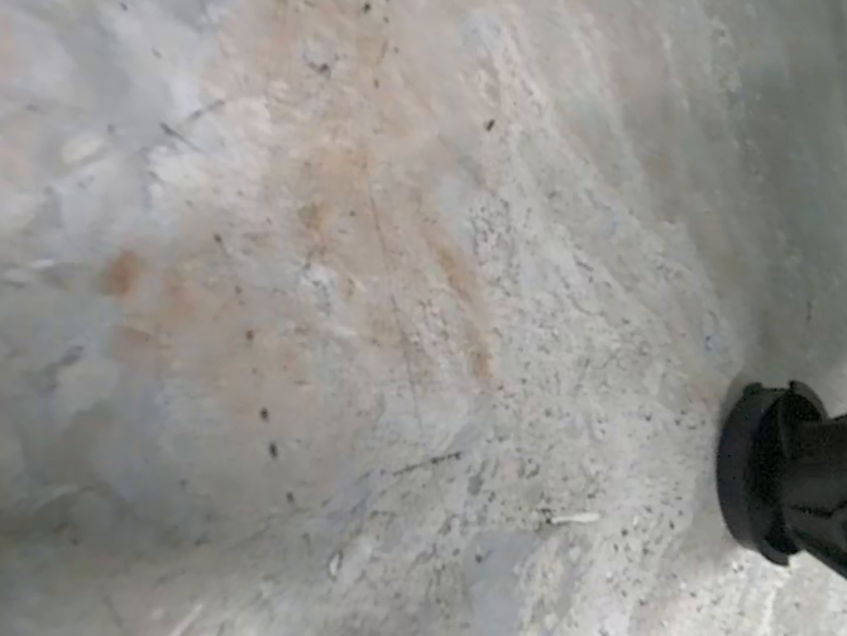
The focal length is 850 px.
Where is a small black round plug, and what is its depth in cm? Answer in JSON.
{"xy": [755, 474], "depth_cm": 17.5}
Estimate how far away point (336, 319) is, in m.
0.120
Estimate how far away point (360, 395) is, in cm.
12.2
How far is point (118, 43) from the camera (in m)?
0.102
